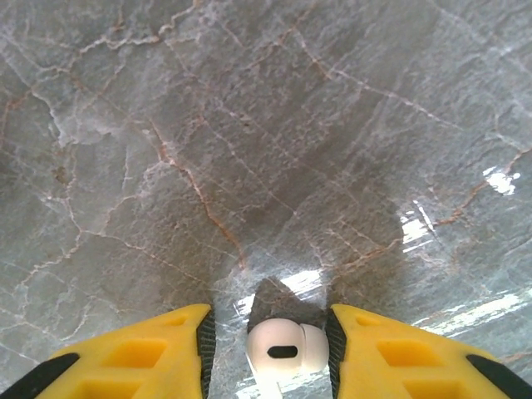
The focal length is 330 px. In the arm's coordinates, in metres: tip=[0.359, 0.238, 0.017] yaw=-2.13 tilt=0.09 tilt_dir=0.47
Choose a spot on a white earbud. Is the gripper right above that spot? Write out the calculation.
White earbud: at (287, 349)
Going straight down, the gripper lands at: (270, 319)
Offset right in the picture: about 0.005 m
Offset up in the picture: about 0.002 m
Picture right, in the arm's axes = (cos(yaw), sin(yaw)) = (cos(-2.13), sin(-2.13)) = (-0.531, -0.848)
Picture up, in the arm's axes = (-sin(yaw), cos(yaw)) = (0.848, -0.531)
Move = offset right * picture right + offset up * picture up = 0.005 * (-0.531, -0.848) + 0.002 * (0.848, -0.531) = (-0.001, -0.005) m
Goal = tip + move = (0.359, 0.238) + (-0.001, -0.005) = (0.358, 0.233) m
Length of the move = sqrt((-0.001)^2 + (-0.005)^2) = 0.005 m
Lined up (within 0.02 m)? 0.005 < 0.02, so yes
